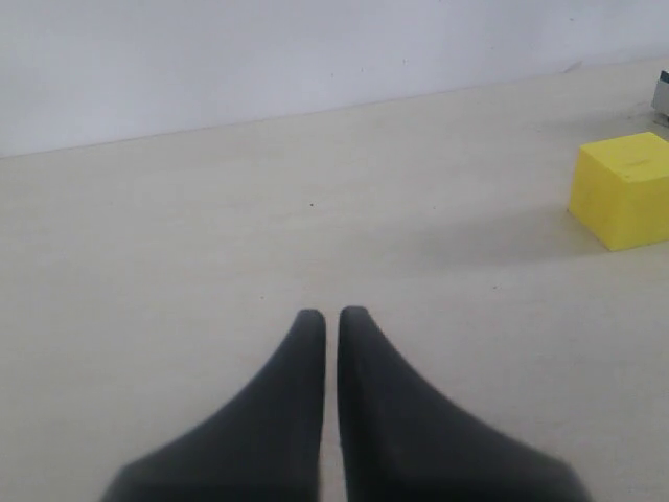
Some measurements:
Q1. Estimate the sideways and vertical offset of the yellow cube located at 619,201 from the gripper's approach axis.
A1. 19.9cm to the right, 3.8cm down.

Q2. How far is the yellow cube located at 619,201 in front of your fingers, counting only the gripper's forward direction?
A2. About 24.7cm.

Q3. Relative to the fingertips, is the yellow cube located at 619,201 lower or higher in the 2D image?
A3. Higher.

